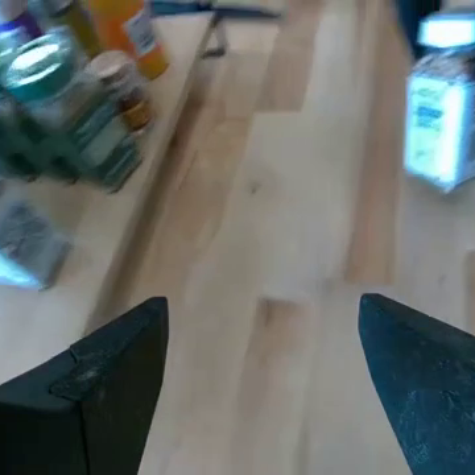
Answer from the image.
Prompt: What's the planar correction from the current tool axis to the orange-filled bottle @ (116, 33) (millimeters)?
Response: 96 mm left, 96 mm up

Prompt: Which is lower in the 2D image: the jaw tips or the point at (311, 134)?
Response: the jaw tips

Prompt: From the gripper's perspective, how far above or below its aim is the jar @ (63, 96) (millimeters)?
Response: 50 mm up

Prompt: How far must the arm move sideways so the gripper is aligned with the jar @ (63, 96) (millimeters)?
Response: 106 mm left

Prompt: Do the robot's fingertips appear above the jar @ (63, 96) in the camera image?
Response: no

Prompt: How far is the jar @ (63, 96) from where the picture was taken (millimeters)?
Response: 260 mm

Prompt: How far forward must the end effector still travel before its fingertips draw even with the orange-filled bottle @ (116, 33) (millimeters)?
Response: 287 mm

